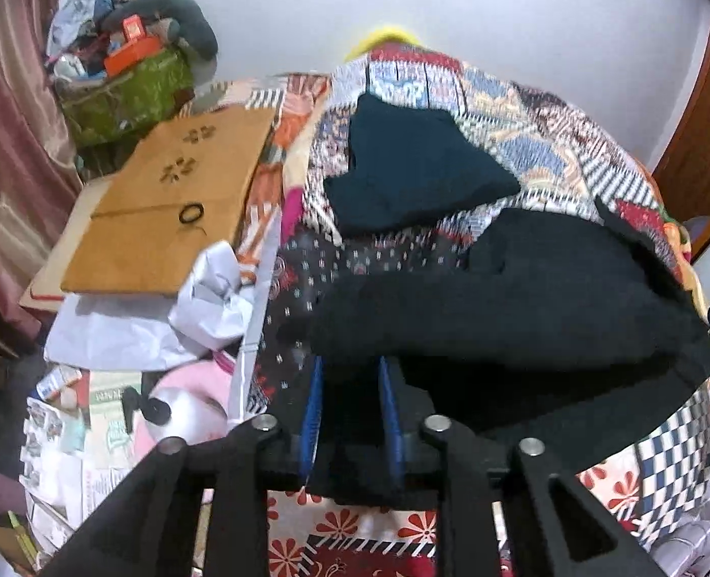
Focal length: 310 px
How far is the spot at pixel (261,74) from where the picture was taken? [cm] Leave out the unit. 123.0
Point to a folded dark teal garment, then give the depth in cm. (417,167), 41.6 cm
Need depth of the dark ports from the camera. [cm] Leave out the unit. not in this picture
Any brown cardboard sheet in view? yes
Give a pixel on the quilt, and its distance along the optical axis in cm. (544,126), 54.1 cm
